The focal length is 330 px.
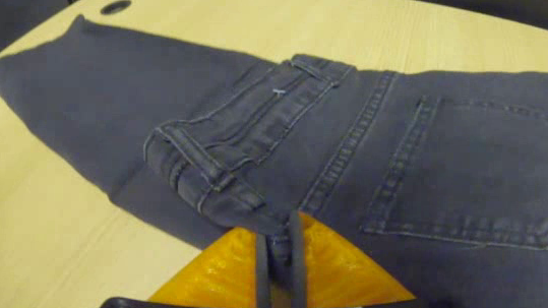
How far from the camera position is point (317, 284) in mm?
100

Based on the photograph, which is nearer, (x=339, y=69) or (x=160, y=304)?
(x=160, y=304)

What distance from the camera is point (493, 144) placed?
0.207m

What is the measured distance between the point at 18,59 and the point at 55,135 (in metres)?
0.214

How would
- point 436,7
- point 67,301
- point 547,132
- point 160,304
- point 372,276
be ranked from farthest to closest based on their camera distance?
point 436,7
point 547,132
point 67,301
point 372,276
point 160,304

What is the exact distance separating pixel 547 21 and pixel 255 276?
567 mm

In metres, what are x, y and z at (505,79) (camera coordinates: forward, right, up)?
(0.252, 0.226, 0.068)

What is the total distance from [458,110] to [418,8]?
0.806 ft

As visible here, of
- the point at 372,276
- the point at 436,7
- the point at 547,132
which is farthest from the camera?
the point at 436,7

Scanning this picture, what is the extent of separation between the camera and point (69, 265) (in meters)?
0.194

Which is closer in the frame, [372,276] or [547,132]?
[372,276]

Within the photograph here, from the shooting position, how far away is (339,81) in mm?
266

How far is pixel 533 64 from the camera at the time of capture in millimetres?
293

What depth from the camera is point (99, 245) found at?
0.210 metres

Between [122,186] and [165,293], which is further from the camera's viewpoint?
[122,186]

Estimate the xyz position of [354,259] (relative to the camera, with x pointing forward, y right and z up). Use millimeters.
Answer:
(113, 29, -46)

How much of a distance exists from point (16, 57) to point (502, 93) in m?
0.600

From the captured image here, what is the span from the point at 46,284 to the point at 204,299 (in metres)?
0.184

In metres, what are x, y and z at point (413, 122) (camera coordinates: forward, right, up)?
(0.231, 0.106, 0.023)

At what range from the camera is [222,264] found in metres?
0.112

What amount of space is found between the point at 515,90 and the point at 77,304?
40.7cm

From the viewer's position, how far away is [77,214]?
227mm

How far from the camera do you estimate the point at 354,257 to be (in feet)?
0.376
